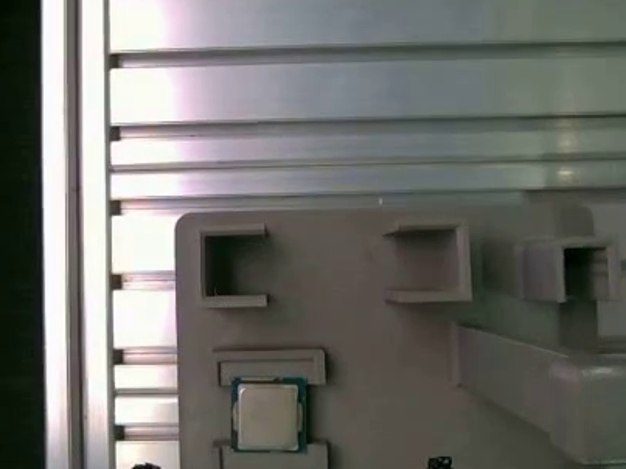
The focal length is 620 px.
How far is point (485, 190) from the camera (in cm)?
32.7
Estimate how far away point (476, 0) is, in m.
0.331
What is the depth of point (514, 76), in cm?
32.9
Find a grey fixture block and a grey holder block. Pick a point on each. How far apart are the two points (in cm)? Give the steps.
Grey fixture block: pixel (252, 466), depth ≈ 30.7 cm
Grey holder block: pixel (597, 407), depth ≈ 17.7 cm
Difference across the image ≈ 12.0 cm
Depth difference = 30.7 - 17.7 = 13.0 cm
Distance = sqrt(difference across the image^2 + depth difference^2) = sqrt(12.0^2 + 13.0^2) = 17.7 cm
